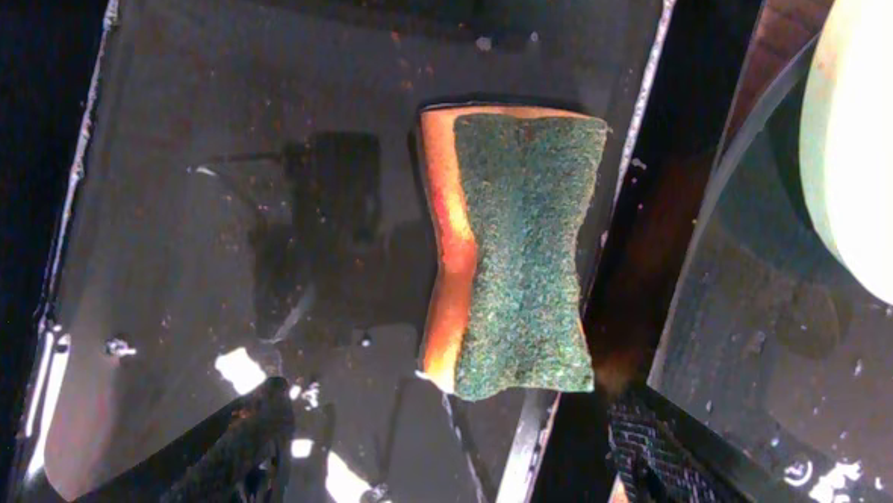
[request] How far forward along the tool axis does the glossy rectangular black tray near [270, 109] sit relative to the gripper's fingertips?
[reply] ~3.3 inches.
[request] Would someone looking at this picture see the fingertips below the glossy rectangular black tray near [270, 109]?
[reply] Yep.
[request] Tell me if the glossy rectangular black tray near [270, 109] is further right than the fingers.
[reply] Nope.
